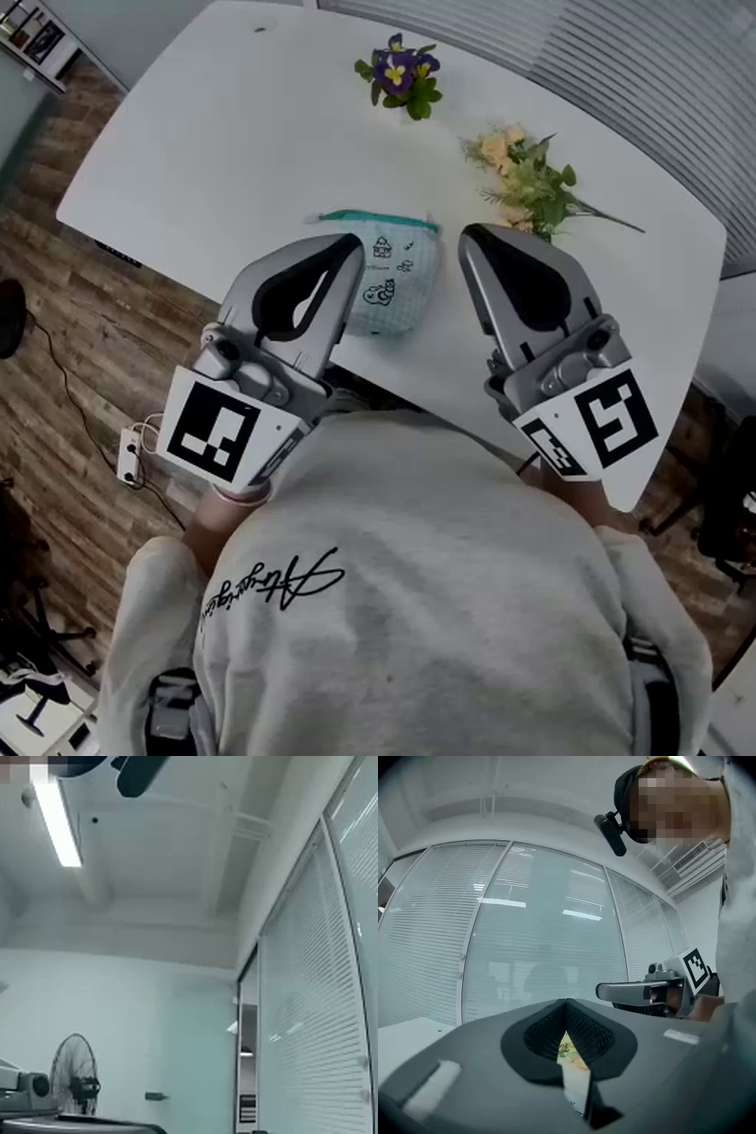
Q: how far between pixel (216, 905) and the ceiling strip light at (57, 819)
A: 1.95m.
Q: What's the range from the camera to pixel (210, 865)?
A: 2.71m.
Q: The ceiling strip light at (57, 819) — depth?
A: 1.82m.
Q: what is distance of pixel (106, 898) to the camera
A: 3.30m.
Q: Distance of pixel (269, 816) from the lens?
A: 2.26m.
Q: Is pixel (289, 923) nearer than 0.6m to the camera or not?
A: Nope.
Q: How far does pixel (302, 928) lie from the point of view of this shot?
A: 1.19m.
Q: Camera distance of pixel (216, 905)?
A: 3.19m.
